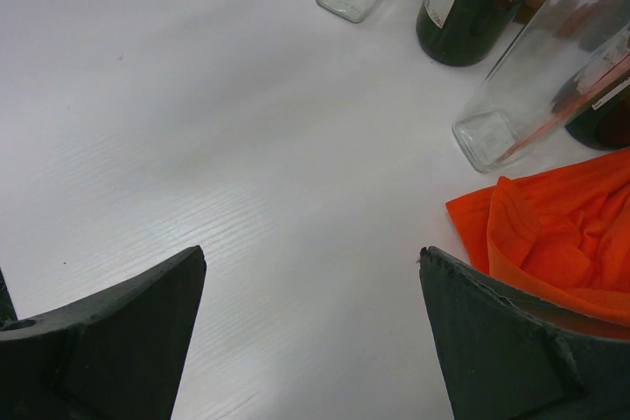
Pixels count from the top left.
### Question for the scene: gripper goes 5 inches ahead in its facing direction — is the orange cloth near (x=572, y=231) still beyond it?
no

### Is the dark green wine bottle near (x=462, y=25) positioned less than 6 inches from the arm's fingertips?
no

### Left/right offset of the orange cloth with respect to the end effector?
7.4 inches to the right

